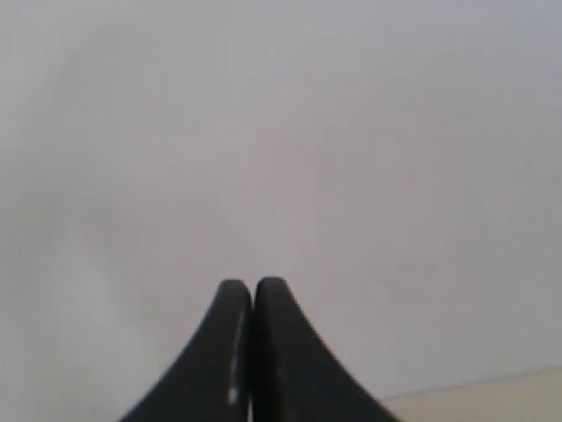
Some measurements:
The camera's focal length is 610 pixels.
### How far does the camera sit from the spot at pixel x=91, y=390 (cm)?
74.3

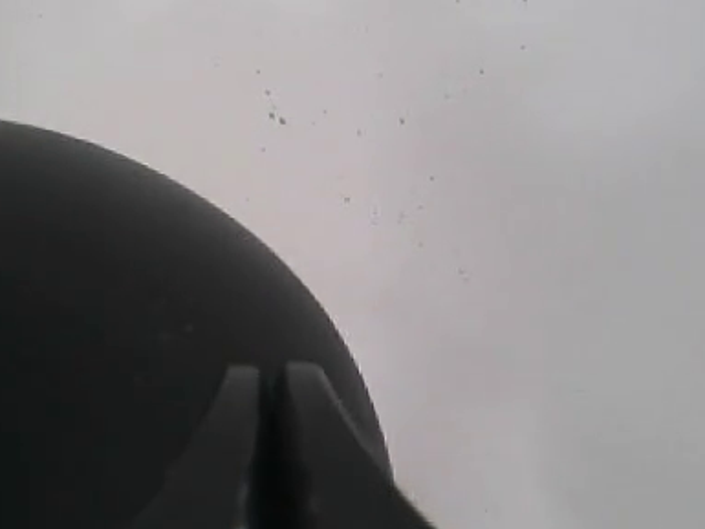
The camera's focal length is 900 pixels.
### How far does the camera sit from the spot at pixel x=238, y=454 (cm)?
9.2

